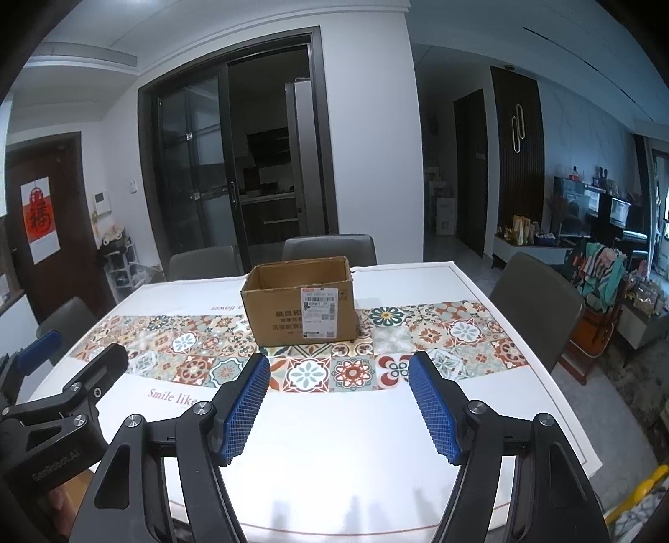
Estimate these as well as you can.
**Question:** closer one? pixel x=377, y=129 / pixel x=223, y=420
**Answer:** Pretty sure it's pixel x=223, y=420.

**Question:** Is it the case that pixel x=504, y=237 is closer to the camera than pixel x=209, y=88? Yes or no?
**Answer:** No

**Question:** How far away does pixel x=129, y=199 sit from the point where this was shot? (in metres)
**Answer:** 1.60 m or so.

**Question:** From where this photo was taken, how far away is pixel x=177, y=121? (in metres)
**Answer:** 1.44 m from the camera.

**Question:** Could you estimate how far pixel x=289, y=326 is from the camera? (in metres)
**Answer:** Estimated at 0.55 m.

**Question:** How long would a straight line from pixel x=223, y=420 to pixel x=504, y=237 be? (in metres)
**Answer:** I'd say 2.84 m.

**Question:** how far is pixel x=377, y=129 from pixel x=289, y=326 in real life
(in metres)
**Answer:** They're about 1.43 m apart.

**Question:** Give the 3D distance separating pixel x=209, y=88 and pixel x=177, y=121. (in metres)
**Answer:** About 0.37 m apart.

